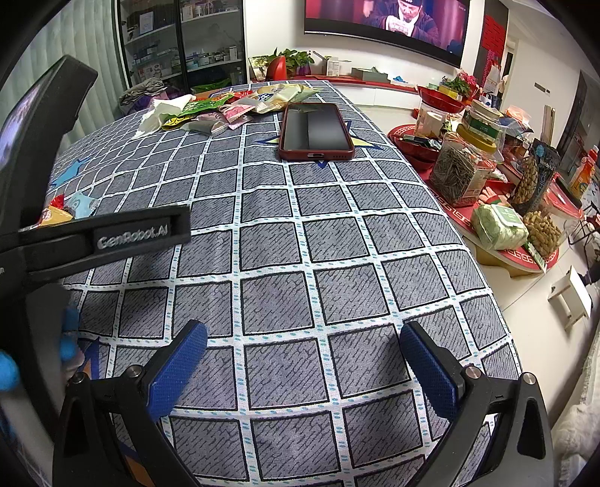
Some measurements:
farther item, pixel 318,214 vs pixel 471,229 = pixel 471,229
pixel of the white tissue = 161,112
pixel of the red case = 315,131
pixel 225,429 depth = 79 mm
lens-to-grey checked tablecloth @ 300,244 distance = 142 mm
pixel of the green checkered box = no green checkered box visible
